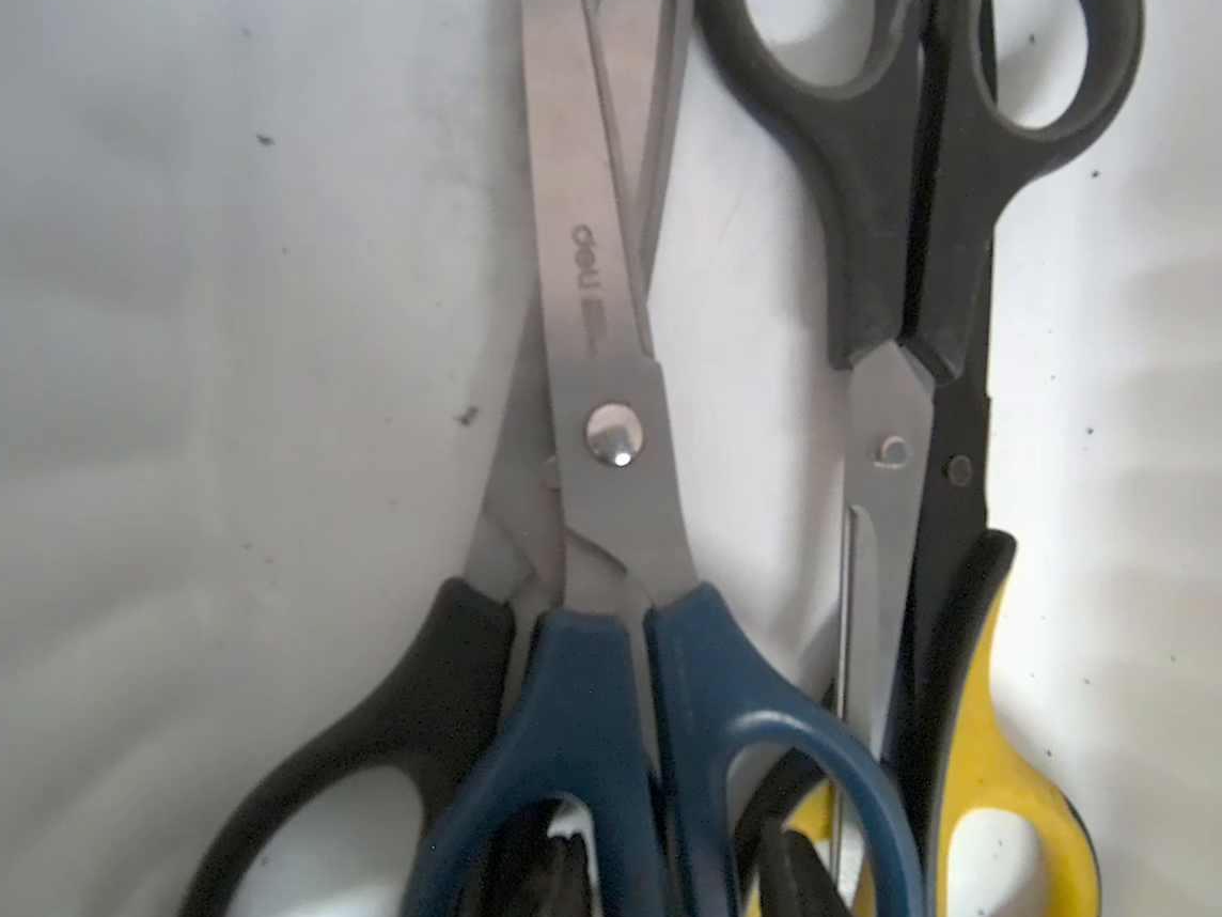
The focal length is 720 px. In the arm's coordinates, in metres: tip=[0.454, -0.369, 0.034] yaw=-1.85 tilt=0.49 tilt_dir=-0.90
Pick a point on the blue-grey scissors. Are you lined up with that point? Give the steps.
Blue-grey scissors: at (567, 745)
Spot straight below the gripper: (681, 860)
Offset right in the picture: about -0.017 m
Offset up in the picture: about 0.021 m
Picture right, in the arm's axes = (cos(yaw), sin(yaw)) = (cos(-1.85), sin(-1.85)) = (-0.276, -0.961)
Picture up, in the arm's axes = (-sin(yaw), cos(yaw)) = (0.961, -0.276)
Move = offset right * picture right + offset up * picture up = -0.017 * (-0.276, -0.961) + 0.021 * (0.961, -0.276) = (0.025, 0.011) m
Goal = tip + move = (0.454, -0.369) + (0.025, 0.011) = (0.479, -0.358) m
Length of the move = sqrt(0.025^2 + 0.011^2) = 0.027 m
Lined up (within 0.02 m)? 0.027 >= 0.02, so no
